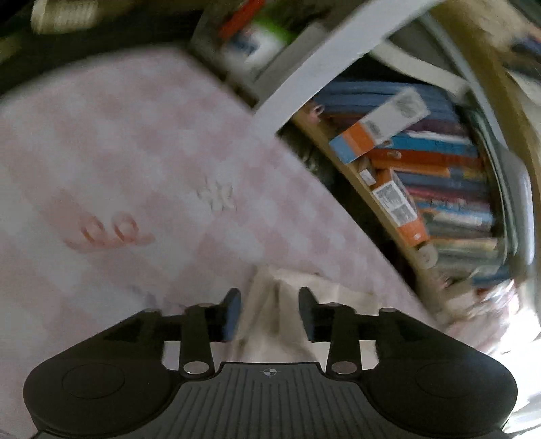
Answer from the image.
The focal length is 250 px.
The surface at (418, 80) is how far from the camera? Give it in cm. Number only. 29.2
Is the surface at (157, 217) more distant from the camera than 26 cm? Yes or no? No.
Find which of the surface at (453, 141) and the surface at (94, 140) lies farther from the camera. surface at (453, 141)
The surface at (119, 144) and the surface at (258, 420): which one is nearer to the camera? surface at (258, 420)
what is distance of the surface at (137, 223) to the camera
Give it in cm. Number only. 16.0
